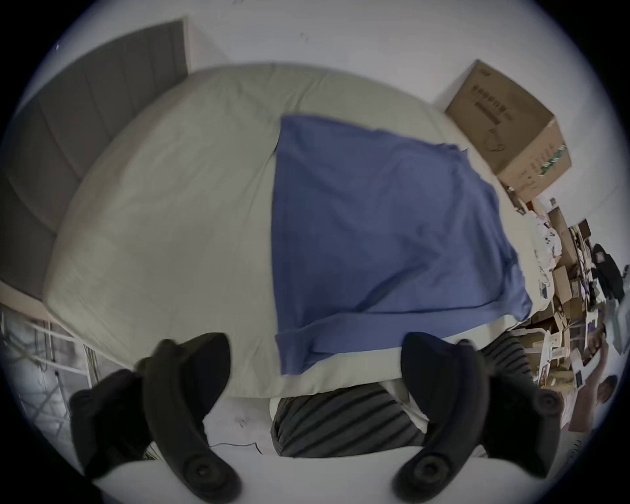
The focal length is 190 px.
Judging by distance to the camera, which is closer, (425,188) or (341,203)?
(341,203)

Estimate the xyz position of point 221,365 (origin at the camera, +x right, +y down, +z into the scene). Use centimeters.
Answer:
(-4.8, 5.7, 7.6)

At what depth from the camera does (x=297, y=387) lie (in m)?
0.176

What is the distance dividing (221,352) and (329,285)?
15.1 cm

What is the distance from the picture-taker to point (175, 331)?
0.524 feet

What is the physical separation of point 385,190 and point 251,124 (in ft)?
0.972

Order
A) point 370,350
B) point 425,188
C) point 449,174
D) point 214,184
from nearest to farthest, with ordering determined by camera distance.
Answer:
point 370,350
point 214,184
point 425,188
point 449,174

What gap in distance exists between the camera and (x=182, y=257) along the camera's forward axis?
0.635ft

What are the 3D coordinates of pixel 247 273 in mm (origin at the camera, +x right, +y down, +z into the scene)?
(-78, 23, 203)

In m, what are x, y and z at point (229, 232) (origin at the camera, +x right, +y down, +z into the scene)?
(-0.107, -0.025, 0.217)

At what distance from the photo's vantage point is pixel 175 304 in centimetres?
17.1

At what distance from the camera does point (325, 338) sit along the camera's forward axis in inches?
7.58

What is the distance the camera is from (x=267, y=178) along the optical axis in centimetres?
25.9

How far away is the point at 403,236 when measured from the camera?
10.33 inches

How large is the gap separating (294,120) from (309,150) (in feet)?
0.365

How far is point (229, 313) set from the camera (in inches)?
7.18

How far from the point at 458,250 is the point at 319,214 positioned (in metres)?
0.267

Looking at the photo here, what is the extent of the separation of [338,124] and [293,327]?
40.9 centimetres

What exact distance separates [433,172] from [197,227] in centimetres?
48.2

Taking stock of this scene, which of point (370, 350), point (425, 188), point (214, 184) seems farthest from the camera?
point (425, 188)

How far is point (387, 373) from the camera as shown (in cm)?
19.8

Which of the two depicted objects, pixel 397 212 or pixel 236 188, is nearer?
pixel 236 188

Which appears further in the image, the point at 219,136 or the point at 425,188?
the point at 425,188
